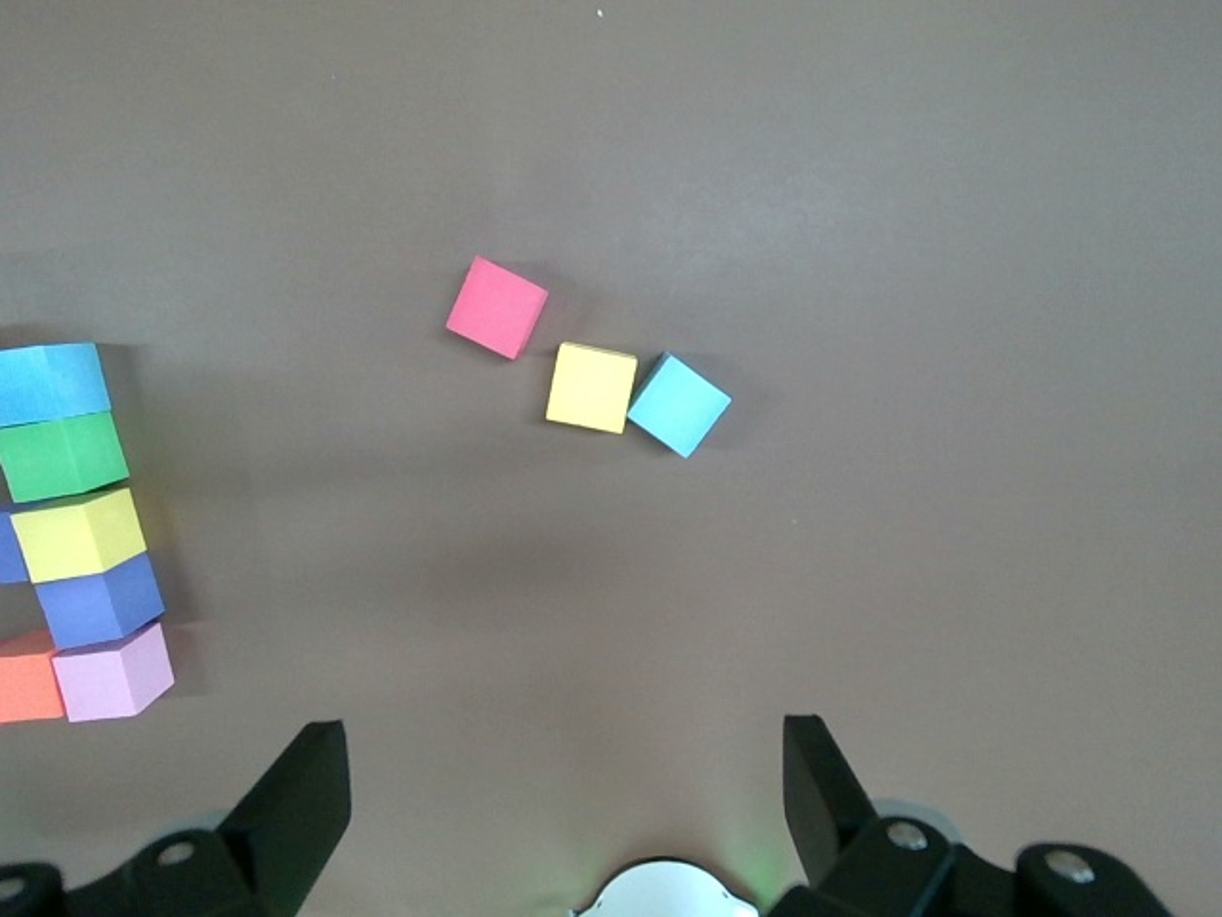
[INFO] the red-pink block @ (499, 304) physical width (cm): 6.1
[INFO] required jaw opening for the blue cube @ (676, 409) (cm): 6.4
[INFO] 3D dist the yellow block @ (79, 535) to the green block @ (69, 457) (cm): 6.6
